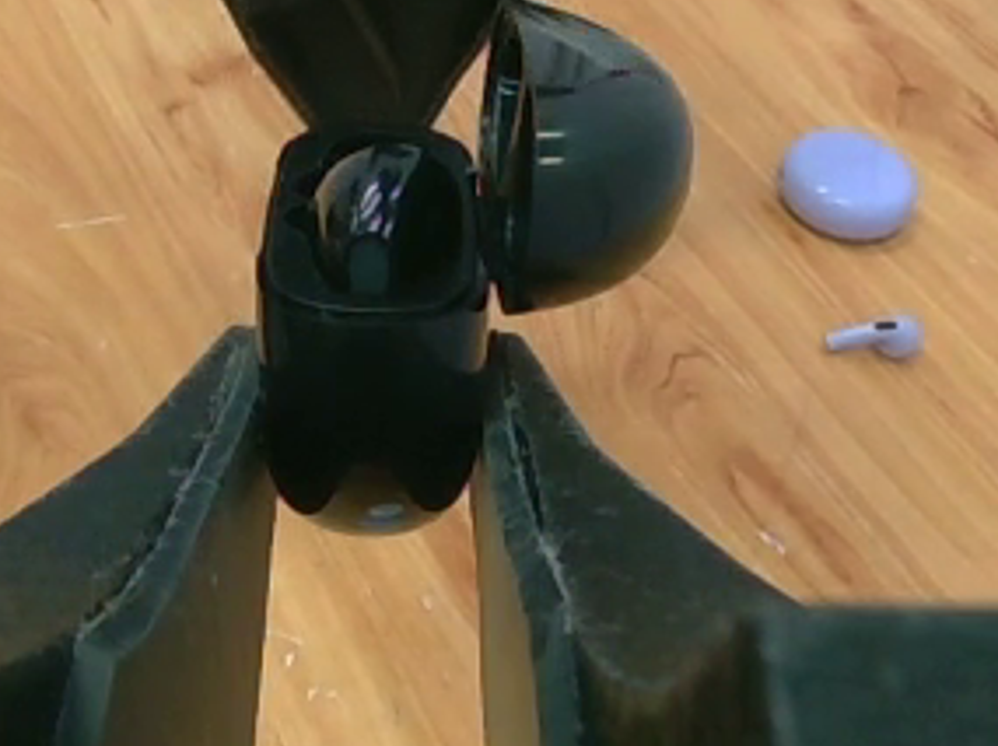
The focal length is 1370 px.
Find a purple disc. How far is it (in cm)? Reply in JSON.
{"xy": [849, 187], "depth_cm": 48.8}
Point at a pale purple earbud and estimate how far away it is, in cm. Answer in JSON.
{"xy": [894, 337], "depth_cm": 44.8}
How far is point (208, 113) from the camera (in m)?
0.502
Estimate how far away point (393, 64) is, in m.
0.303
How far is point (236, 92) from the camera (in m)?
0.515
